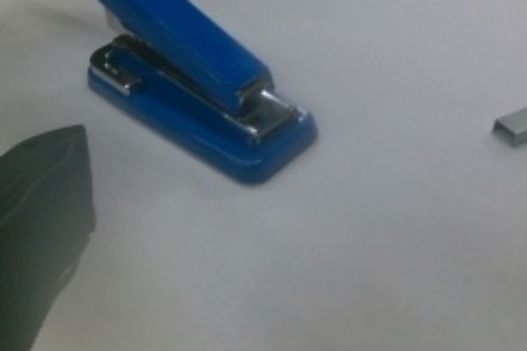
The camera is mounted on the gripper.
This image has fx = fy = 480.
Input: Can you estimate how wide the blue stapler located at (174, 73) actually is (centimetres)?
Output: 5.6
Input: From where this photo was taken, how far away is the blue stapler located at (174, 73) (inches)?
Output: 9.2
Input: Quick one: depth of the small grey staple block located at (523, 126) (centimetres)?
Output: 21.5
